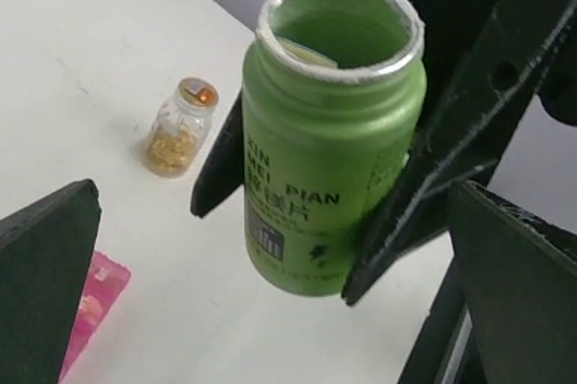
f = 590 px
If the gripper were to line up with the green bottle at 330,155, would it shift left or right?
right
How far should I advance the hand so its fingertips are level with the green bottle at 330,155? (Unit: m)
0.008m
